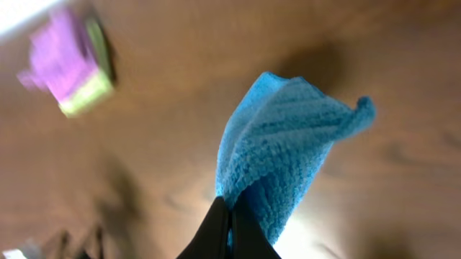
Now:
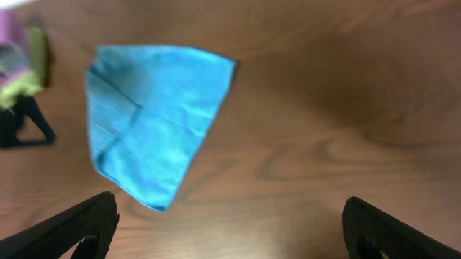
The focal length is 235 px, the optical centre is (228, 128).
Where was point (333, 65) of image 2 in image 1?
[414, 55]
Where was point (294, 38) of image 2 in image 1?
[368, 22]
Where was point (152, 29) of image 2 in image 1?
[206, 15]
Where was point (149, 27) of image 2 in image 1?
[203, 14]
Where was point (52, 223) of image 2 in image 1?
on the gripper
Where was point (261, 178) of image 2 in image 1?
[326, 174]
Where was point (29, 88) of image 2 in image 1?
[102, 86]
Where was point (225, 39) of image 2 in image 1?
[287, 26]
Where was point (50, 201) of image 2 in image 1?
[138, 184]
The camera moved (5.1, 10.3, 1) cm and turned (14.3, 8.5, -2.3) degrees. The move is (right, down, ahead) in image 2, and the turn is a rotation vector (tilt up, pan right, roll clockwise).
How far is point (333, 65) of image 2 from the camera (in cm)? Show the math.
Same point in image 1: (414, 55)
Lens distortion: small
With the camera's turn undone = (414, 55) rotated by (-14.3, -8.5, 2.3) degrees = (359, 126)
Disparity in y = 126 − 65 = 61 px
Pixels from centre = 126 − 128 = -2 px
Depth = (focal length × move down − pixels from centre × move ahead) / disparity = (235 × 10.3 − (-2) × 1) / 61 = (2420.5 − (-2)) / 61 = 2422.5 / 61 = 39.7 cm
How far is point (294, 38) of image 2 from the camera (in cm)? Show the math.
Same point in image 1: (368, 22)
Lens distortion: small
With the camera's turn undone = (368, 22) rotated by (-14.3, -8.5, 2.3) degrees = (319, 96)
Disparity in y = 96 − 38 = 58 px
Pixels from centre = 96 − 128 = -32 px
Depth = (focal length × move down − pixels from centre × move ahead) / disparity = (235 × 10.3 − (-32) × 1) / 58 = (2420.5 − (-32)) / 58 = 2452.5 / 58 = 42.3 cm
